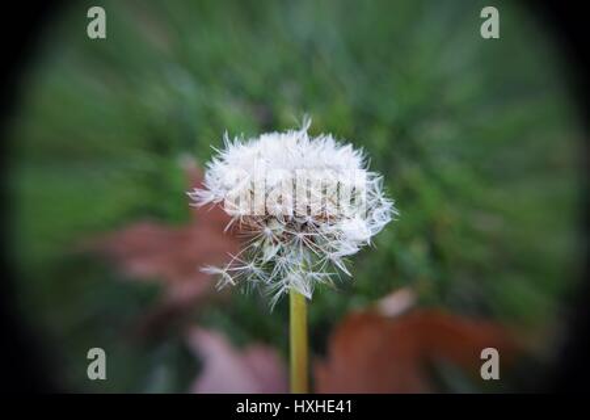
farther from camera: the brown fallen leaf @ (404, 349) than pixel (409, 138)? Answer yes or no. No.
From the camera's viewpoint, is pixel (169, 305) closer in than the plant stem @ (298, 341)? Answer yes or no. No.
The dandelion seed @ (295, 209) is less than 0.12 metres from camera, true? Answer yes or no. No.
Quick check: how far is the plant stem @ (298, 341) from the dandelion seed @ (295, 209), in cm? 3.3
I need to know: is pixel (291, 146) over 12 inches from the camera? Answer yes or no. No.
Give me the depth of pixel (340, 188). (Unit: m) 0.174
